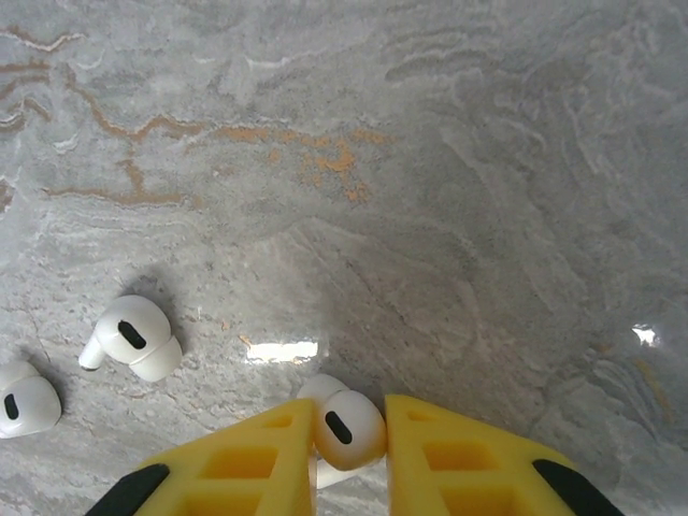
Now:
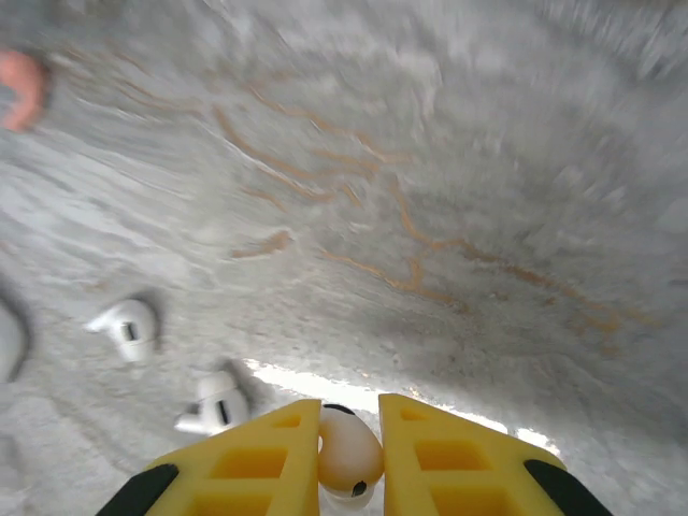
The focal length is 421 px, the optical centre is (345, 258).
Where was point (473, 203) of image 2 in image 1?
[152, 65]
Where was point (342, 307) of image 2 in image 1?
[89, 248]
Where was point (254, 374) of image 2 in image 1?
[50, 354]
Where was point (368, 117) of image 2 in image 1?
[8, 0]
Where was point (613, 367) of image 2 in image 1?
[366, 211]
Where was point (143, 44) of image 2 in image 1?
out of view
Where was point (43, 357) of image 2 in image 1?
out of view
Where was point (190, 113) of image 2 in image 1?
out of view
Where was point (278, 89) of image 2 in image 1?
out of view
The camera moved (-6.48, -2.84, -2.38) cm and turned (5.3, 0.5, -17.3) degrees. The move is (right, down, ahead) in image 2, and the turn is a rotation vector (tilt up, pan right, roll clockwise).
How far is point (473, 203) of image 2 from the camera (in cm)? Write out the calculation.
Same point in image 1: (152, 65)
Lens distortion: small
Without the rotation = (152, 65) rotated by (-5.3, -0.5, 17.3) degrees = (214, 63)
Parallax in x = 214 − 473 = -259 px
Pixels from centre = 214 − 345 = -131 px
Depth = (focal length × move right − pixels from centre × move ahead) ÷ parallax = (421 × (-6.48) − (-131) × (-2.38)) ÷ (-259) = (-2728.08 − 311.78) ÷ (-259) = -3039.86 ÷ (-259) = 11.7 cm
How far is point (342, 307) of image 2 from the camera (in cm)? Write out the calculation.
Same point in image 1: (89, 248)
Lens distortion: small
Without the rotation = (89, 248) rotated by (-5.3, -0.5, 17.3) degrees = (94, 210)
Parallax in x = 94 − 342 = -248 px
Pixels from centre = 94 − 345 = -251 px
Depth = (focal length × move right − pixels from centre × move ahead) ÷ parallax = (421 × (-6.48) − (-251) × (-2.38)) ÷ (-248) = (-2728.08 − 597.38) ÷ (-248) = -3325.46 ÷ (-248) = 13.4 cm
